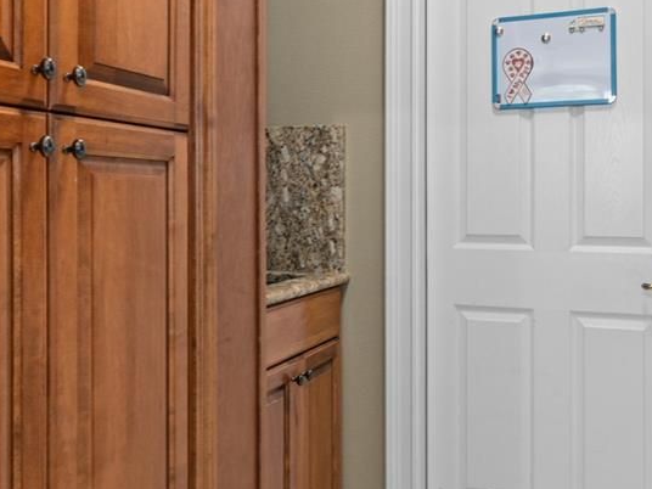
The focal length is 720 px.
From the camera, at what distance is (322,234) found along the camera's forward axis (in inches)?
91.2

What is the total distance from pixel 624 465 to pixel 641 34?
47.9 inches

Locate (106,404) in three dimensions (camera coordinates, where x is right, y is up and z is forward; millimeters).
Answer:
(-334, -243, 1130)

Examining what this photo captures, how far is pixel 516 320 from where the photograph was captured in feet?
7.07

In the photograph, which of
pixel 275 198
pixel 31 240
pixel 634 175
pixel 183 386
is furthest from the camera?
pixel 275 198

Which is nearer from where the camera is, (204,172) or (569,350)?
(204,172)

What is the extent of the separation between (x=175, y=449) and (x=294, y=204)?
3.86 ft

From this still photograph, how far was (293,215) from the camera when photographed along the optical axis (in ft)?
7.74

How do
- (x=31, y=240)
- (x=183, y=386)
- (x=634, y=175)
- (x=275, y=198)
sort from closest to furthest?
(x=31, y=240)
(x=183, y=386)
(x=634, y=175)
(x=275, y=198)

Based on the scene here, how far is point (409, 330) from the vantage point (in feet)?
7.34

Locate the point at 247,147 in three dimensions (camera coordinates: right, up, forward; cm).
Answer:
(-16, 20, 148)

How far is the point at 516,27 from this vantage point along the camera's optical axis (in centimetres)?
209

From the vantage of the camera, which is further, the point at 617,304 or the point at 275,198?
the point at 275,198

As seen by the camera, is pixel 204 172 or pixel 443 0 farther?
pixel 443 0

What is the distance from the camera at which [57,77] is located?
1015 mm

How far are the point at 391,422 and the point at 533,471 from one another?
1.46ft

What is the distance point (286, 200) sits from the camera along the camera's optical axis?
7.77 feet

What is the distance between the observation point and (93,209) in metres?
1.09

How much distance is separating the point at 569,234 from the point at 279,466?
1.04m

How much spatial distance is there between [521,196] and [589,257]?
0.86 ft

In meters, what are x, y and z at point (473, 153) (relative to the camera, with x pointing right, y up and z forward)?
(0.46, 0.28, 2.18)

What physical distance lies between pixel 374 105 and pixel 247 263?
0.96 m

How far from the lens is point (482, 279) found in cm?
219
